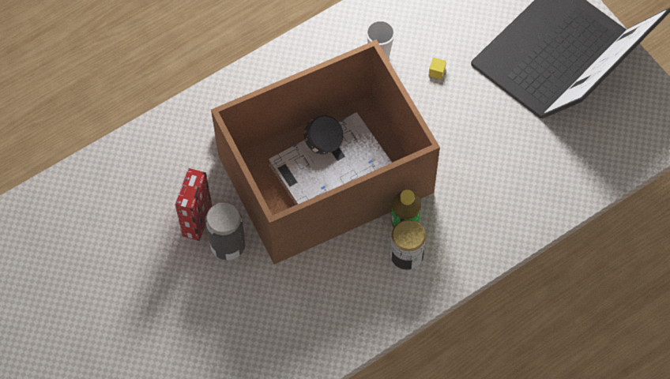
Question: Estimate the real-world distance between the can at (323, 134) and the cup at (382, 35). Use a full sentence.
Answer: The straight-line distance between the can at (323, 134) and the cup at (382, 35) is 0.31 metres.

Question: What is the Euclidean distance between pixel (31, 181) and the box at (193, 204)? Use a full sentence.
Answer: Between pixel (31, 181) and the box at (193, 204), the distance is 0.45 metres.

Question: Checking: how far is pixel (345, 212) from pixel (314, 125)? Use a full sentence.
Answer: The actual distance between pixel (345, 212) and pixel (314, 125) is close to 0.23 metres.

